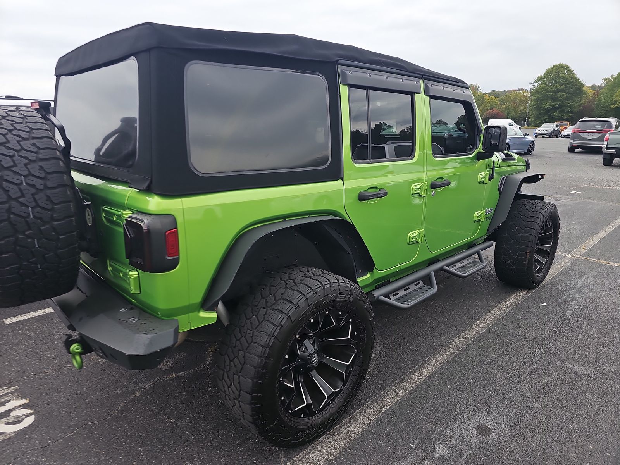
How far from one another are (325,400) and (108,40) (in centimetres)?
220

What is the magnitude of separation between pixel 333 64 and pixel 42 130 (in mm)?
1518

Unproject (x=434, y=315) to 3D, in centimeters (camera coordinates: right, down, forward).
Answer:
(115, 77, 371)

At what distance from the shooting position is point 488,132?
351cm

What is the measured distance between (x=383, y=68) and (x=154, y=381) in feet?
8.54

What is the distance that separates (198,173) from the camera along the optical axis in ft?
5.95

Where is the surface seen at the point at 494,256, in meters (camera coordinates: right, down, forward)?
(1.90, 0.25, 4.14)

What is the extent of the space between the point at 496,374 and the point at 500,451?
0.75 meters

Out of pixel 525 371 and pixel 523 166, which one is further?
pixel 523 166

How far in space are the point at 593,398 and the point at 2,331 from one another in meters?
4.41

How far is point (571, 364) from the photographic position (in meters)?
2.97

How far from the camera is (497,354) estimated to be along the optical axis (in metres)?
3.10

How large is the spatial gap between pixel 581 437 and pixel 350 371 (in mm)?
1347

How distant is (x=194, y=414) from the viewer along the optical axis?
95.3 inches

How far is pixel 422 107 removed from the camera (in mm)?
2994

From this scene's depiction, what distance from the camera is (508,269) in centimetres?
406

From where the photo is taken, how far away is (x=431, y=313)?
12.3 feet

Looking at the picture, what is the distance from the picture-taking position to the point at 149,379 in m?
2.74

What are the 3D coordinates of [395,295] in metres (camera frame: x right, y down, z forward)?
(0.64, 0.48, 3.02)

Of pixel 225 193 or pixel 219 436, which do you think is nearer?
pixel 225 193

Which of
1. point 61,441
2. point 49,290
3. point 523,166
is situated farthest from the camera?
point 523,166

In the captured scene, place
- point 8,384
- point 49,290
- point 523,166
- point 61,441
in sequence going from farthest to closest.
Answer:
point 523,166 > point 8,384 > point 61,441 > point 49,290

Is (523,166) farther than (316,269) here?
Yes
